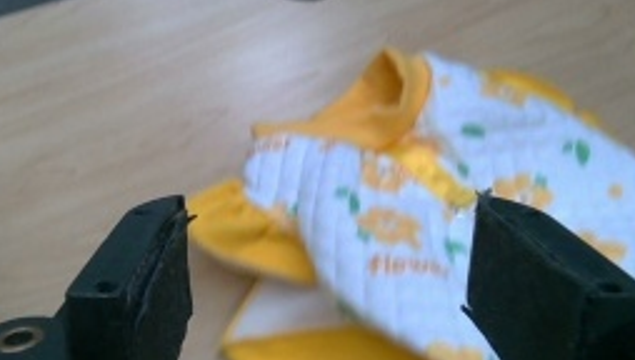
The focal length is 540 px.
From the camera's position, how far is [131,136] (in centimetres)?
31.7

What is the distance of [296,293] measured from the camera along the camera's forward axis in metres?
0.249

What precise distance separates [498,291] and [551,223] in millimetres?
14

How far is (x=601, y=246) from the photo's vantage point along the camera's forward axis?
0.817ft

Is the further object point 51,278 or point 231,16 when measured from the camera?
point 231,16

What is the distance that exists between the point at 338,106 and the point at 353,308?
5.82 inches

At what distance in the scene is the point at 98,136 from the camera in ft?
1.036

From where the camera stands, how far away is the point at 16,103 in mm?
331

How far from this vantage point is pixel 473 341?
0.182 metres

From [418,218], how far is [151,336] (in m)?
0.176

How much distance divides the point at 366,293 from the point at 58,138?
216 millimetres

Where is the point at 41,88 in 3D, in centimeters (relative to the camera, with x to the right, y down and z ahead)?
(-18.1, -6.0, 34.3)

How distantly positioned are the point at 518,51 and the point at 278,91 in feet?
0.586

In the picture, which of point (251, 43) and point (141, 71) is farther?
point (251, 43)

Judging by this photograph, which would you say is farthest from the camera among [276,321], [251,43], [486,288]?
[251,43]

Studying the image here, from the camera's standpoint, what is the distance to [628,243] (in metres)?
0.247

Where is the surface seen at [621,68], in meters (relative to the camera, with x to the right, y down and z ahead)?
(0.209, -0.077, 0.396)

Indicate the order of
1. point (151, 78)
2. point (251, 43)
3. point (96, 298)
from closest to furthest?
point (96, 298)
point (151, 78)
point (251, 43)

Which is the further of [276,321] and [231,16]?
[231,16]

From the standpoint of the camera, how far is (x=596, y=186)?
0.919ft

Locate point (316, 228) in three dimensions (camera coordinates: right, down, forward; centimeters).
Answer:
(-0.1, 2.0, 22.6)

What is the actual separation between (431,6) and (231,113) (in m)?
0.201

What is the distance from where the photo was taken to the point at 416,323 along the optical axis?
0.611 feet
